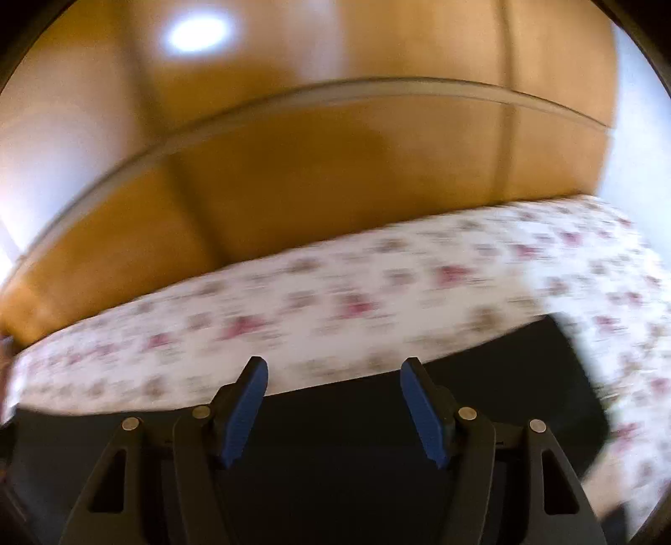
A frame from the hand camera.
Input: Does the camera see the spot at (145,374) at a greater distance than the spot at (169,321)? Reply YES or NO.
Output: NO
Input: distance camera the spot at (181,222)
No need to be exact. Answer in a sentence.
Output: It's 23 cm away.
Input: please estimate depth for the spot at (381,277)
No need to be exact. Tell me briefly.
Output: Estimated at 24 cm.
